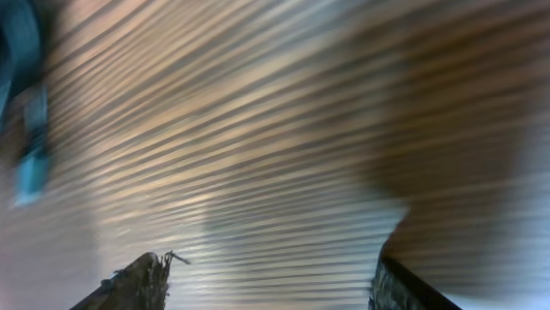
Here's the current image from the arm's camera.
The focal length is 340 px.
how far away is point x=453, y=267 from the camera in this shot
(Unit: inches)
~3.5 inches.
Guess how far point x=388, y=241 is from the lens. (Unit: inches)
~3.6 inches.
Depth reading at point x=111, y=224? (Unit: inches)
~5.6 inches.
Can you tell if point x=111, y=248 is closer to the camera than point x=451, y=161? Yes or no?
No.
